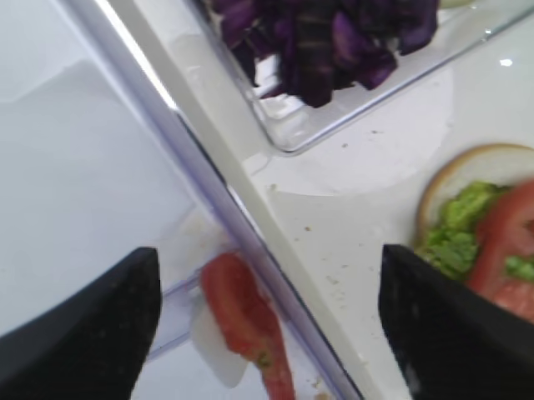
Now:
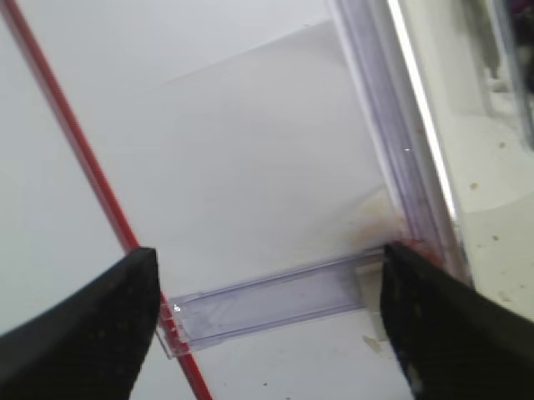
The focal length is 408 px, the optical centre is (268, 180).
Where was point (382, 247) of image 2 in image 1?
[212, 263]
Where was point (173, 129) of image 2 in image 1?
out of view
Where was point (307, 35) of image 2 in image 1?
[68, 76]
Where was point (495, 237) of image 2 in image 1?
[307, 228]
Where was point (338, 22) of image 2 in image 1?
[96, 59]
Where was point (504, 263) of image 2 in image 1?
[323, 249]
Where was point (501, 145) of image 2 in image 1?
[284, 144]
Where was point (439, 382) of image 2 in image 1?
on the gripper
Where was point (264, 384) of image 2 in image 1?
out of view
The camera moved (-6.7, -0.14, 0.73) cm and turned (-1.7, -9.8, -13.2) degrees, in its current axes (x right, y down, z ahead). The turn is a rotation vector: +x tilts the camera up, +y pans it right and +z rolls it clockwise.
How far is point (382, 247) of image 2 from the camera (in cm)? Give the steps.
In image 1: (212, 263)
Lens distortion: small
Corrected for the turn = (212, 263) rotated by (1.7, 9.8, 13.2) degrees = (266, 243)
Shift in x = 266 − 382 = -116 px
Pixels from centre = 266 − 268 = -2 px
Depth = (focal length × move right − pixels from centre × move ahead) / shift = (408 × (-6.7) − (-2) × 0.73) / (-116) = (-2733.6 − (-1.46)) / (-116) = -2732.14 / (-116) = 23.6 cm
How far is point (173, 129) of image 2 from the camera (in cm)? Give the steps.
In image 1: out of view, so can't triangulate
Estimated depth ≈ 22.8 cm
